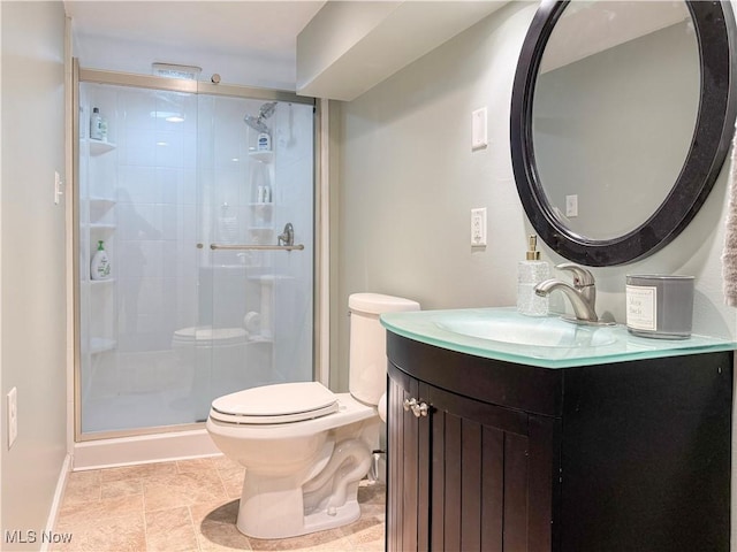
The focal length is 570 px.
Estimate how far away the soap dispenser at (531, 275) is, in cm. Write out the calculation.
Edge pixels: (534, 234), (533, 316)
Actual span ≈ 22.2 cm
Apparent span = √((534 − 533)² + (316 − 234)²) = 82 px
Depth = focal length × actual span / apparent span = 570 × 22.2 / 82 = 154.3 cm
